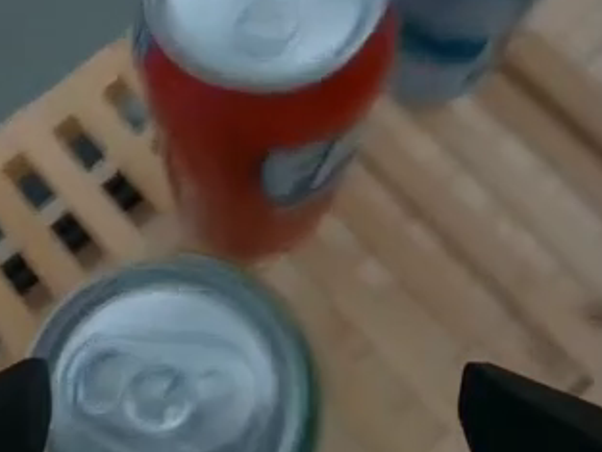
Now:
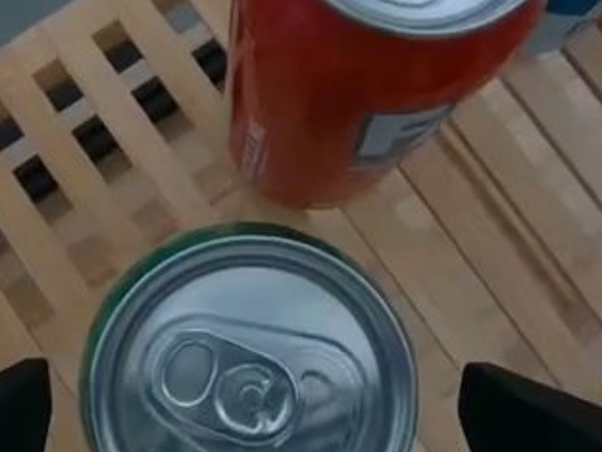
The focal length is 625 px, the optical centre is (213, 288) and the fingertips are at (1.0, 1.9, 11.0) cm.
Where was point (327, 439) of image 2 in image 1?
[230, 428]
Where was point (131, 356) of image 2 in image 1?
[61, 379]
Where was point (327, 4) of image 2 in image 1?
[206, 75]
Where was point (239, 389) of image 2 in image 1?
[145, 394]
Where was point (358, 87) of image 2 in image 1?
[254, 138]
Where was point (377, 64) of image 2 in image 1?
[264, 115]
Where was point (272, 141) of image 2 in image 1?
[204, 195]
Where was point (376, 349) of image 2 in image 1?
[264, 345]
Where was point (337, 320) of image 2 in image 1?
[229, 324]
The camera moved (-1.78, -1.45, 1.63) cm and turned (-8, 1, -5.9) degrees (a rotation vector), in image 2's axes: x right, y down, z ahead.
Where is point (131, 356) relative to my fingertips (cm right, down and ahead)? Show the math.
In image 1: (61, 379)
Lens distortion: small
With the camera's turn undone = (61, 379) rotated by (8, -1, 5.9) degrees = (47, 275)
Shift in x = 47 - 131 = -84 px
Pixels from centre = 47 - 213 = -166 px
Depth = (focal length × move right - pixels from centre × move ahead) / shift = (625 × (-1.78) - (-166) × 1.63) / (-84) = (-1112.5 - (-270.58)) / (-84) = -841.92 / (-84) = 10.0 cm
Right of the camera = (x - centre x) × depth / focal length = (131 - 213) × 10.0 / 625 = -1.3 cm
Down from the camera = (y - centre y) × depth / focal length = (356 - 288) × 10.0 / 625 = 1.1 cm
Offset = (right, down, depth) - fingertips = (-1.3, 1.1, 10.0) - (1.0, 1.9, 11.0) = (-2.3, -0.8, -1.0) cm
Would the fingertips close on that exact spot? maybe
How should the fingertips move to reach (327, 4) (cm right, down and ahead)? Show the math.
In image 1: (206, 75)
Lens distortion: small
With the camera's turn undone = (206, 75) rotated by (8, -1, 5.9) degrees = (222, -28)
Shift in x = 222 - 327 = -105 px
Pixels from centre = 222 - 213 = 9 px
Depth = (focal length × move right - pixels from centre × move ahead) / shift = (625 × (-1.78) - 9 × 1.63) / (-105) = (-1112.5 - 14.67) / (-105) = -1127.17 / (-105) = 10.7 cm
Right of the camera = (x - centre x) × depth / focal length = (327 - 213) × 10.7 / 625 = 2.0 cm
Down from the camera = (y - centre y) × depth / focal length = (4 - 288) × 10.7 / 625 = -4.9 cm
Offset = (right, down, depth) - fingertips = (2.0, -4.9, 10.7) - (1.0, 1.9, 11.0) = (1.0, -6.8, -0.3) cm
Would the fingertips close on that exact spot? no
